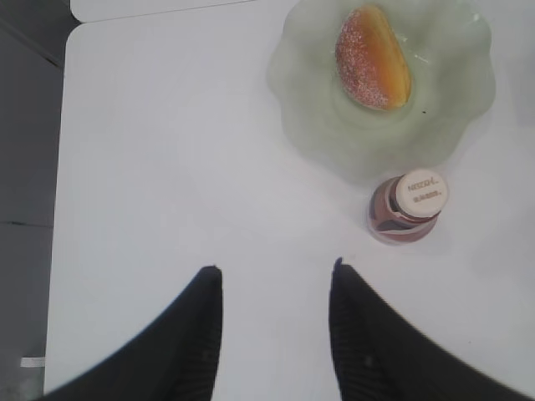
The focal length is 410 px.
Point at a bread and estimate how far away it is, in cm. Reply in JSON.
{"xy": [374, 74], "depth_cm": 40.1}
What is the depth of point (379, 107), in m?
0.420
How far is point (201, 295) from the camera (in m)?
0.098
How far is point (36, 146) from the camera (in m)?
1.070
